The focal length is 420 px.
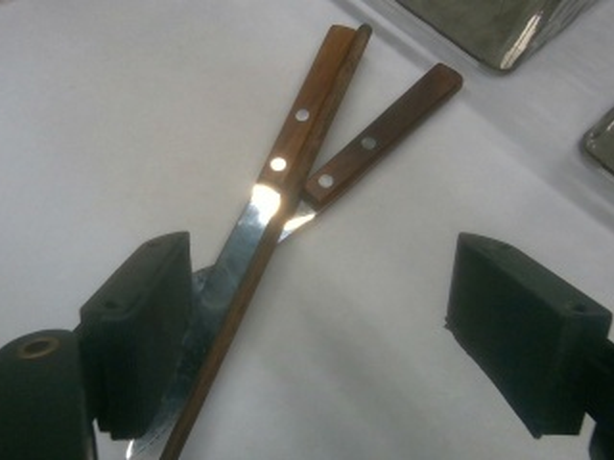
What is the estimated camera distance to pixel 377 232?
0.174 metres

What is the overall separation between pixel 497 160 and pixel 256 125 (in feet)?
0.363

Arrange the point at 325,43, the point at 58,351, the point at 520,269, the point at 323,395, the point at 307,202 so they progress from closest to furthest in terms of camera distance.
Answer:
the point at 58,351, the point at 520,269, the point at 323,395, the point at 307,202, the point at 325,43

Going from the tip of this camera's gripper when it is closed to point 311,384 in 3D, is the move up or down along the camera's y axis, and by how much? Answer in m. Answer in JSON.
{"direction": "down", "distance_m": 0.049}

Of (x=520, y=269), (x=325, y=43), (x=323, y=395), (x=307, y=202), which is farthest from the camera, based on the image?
(x=325, y=43)

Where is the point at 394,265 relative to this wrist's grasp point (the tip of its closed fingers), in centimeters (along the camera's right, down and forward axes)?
(3.2, 0.8, 5.6)

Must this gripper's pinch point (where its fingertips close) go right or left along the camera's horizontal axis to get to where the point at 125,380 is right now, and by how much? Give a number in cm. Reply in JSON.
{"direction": "left", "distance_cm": 3.2}

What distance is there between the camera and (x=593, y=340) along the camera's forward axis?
0.227 feet

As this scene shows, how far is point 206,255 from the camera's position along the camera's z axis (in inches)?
6.53

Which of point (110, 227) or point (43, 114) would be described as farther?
point (43, 114)

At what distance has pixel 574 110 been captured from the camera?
205mm

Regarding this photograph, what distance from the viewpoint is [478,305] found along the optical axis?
9.1cm

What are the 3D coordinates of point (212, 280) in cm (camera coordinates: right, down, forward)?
(-3.6, 1.9, 15.4)

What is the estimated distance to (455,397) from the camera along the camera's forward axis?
151 millimetres

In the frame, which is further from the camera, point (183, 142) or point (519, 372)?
point (183, 142)

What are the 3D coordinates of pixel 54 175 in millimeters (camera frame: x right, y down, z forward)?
(-111, -24, 176)

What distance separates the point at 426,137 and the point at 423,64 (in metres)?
0.045

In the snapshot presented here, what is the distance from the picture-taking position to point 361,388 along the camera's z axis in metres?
0.150

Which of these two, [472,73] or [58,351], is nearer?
[58,351]

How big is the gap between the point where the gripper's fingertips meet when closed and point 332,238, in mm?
60

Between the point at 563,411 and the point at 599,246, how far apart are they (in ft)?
0.432

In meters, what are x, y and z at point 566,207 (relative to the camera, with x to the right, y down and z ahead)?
(0.111, -0.009, 0.184)

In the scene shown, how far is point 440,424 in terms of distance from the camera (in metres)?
0.147

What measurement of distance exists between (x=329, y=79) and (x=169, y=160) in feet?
0.267

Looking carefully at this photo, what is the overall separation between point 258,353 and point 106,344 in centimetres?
9.3

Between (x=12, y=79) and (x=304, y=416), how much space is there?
207 mm

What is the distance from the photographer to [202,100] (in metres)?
0.197
